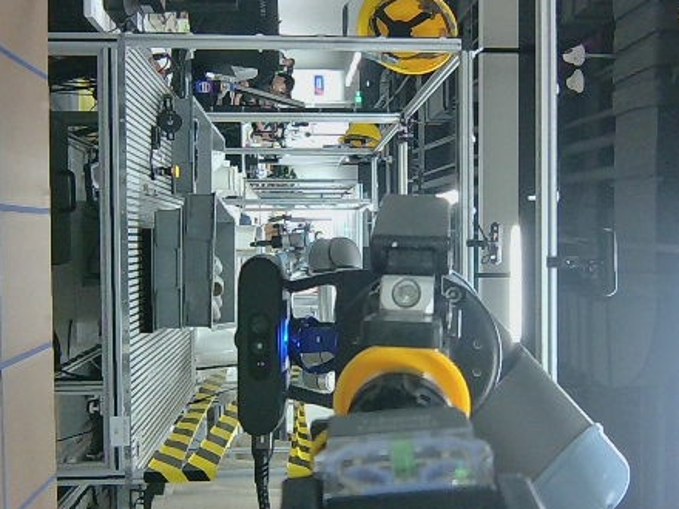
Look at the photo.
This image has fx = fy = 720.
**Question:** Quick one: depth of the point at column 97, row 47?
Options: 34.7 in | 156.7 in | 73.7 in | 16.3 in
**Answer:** 73.7 in

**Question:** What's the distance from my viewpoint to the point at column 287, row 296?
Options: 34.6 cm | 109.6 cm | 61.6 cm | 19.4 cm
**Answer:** 34.6 cm

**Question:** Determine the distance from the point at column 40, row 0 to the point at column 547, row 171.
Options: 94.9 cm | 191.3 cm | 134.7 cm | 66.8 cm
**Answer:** 94.9 cm

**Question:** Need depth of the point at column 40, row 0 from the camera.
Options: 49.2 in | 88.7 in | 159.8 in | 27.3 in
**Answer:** 49.2 in

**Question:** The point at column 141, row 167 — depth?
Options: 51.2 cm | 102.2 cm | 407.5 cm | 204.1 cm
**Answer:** 204.1 cm

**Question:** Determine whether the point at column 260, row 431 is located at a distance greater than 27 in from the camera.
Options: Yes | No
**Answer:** No

